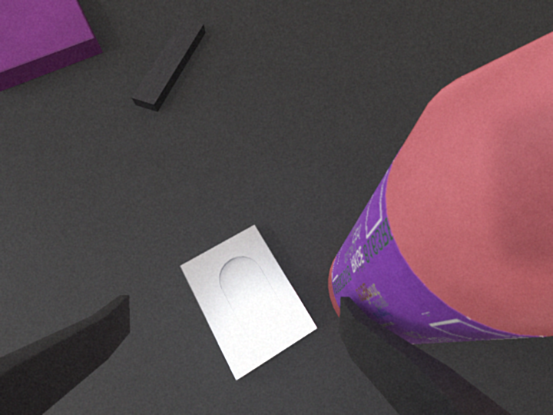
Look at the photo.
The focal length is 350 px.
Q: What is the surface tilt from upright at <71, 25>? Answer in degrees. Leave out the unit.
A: 90
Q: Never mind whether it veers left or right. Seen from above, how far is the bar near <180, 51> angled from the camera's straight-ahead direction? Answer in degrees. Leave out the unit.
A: 21
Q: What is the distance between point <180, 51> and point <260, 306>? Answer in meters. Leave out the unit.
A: 0.20
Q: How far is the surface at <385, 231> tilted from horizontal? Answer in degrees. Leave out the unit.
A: 90
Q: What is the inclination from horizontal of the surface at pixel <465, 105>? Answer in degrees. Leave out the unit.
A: 64
